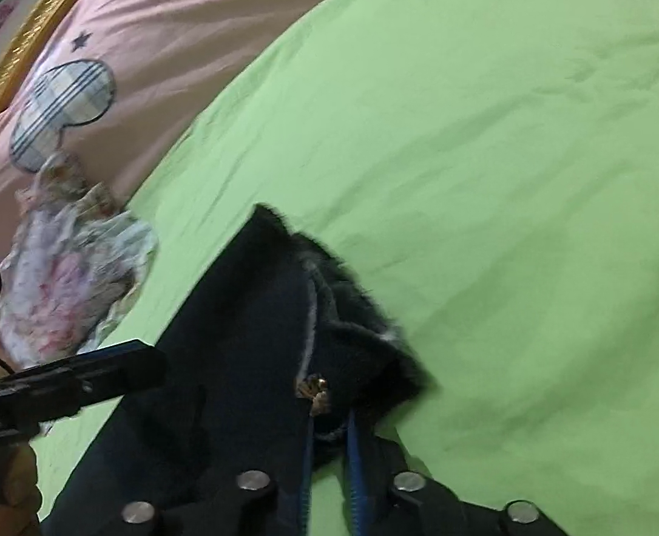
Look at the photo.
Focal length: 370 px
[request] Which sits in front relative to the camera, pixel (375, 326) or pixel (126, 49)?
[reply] Pixel (375, 326).
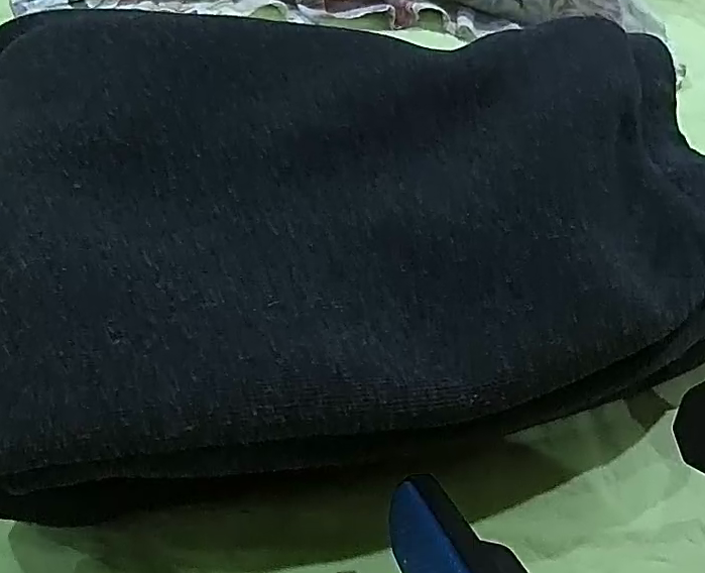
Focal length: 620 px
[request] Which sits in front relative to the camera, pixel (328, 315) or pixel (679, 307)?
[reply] Pixel (328, 315).
